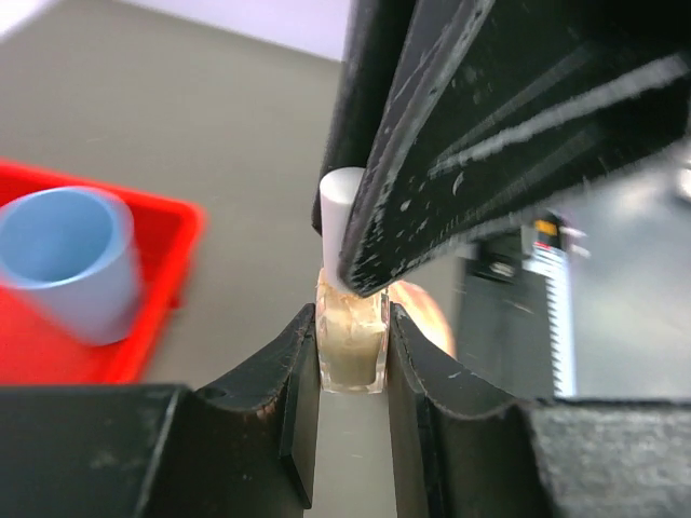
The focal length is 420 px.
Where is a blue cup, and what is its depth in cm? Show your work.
Pixel: (68, 256)
Edge pixels: (71, 187), (71, 334)
Size in pixels = 334 - 187 = 147 px
True size ≈ 11.8 cm
Depth = focal length * true size / size in pixels = 420 * 11.8 / 147 = 33.7 cm
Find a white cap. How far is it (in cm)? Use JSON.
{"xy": [339, 186], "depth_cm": 9.8}
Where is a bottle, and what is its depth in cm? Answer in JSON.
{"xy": [351, 321], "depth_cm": 11.3}
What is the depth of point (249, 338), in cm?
41.2
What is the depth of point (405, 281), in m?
0.48
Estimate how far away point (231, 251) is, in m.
0.46
